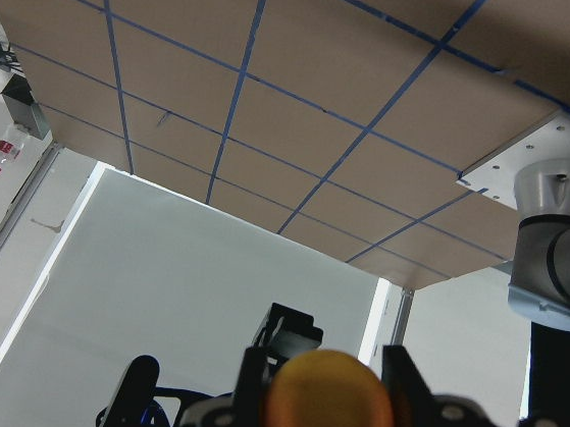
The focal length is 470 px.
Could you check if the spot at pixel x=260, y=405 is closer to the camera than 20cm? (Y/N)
Y

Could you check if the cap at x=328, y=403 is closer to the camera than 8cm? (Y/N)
N

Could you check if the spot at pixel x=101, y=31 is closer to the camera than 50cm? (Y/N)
N

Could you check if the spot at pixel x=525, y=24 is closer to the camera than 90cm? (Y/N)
Y

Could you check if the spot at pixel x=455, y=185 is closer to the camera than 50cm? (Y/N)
N

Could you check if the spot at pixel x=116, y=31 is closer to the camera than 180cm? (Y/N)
Y

